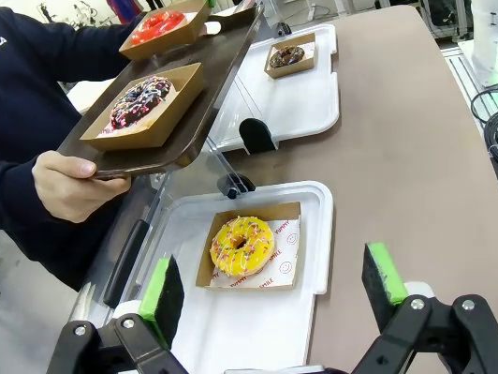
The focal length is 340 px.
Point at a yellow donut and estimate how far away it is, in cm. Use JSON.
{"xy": [241, 251], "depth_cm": 45.3}
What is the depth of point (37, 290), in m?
1.920
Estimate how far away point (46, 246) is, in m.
0.562
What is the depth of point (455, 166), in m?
0.449
